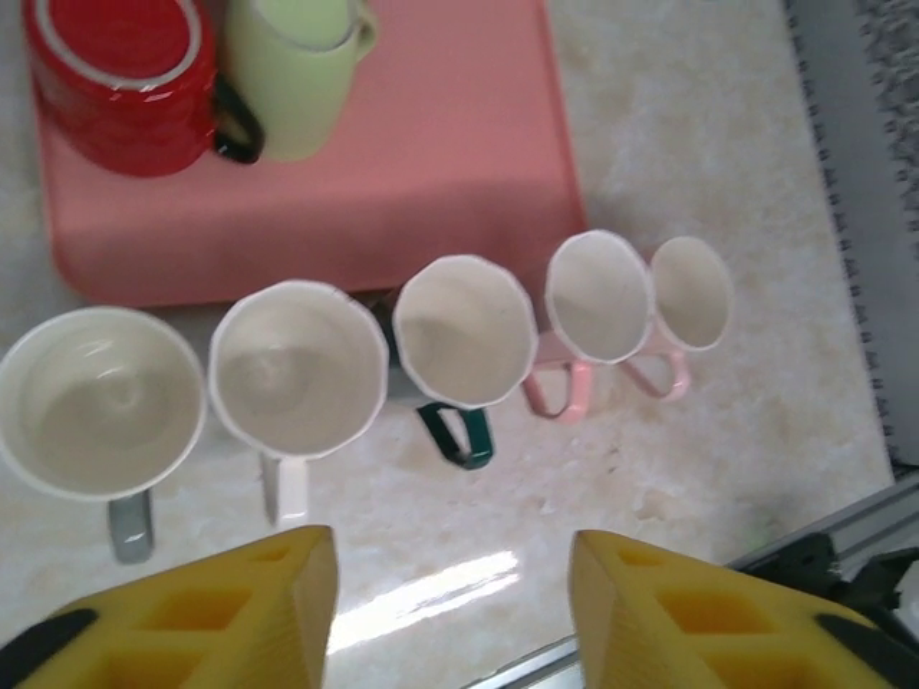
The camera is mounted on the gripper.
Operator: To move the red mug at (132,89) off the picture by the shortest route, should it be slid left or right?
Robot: Left
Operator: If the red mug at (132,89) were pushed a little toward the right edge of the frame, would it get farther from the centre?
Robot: No
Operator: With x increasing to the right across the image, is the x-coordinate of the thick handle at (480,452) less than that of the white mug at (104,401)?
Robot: No
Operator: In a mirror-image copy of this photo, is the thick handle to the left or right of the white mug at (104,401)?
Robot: Left
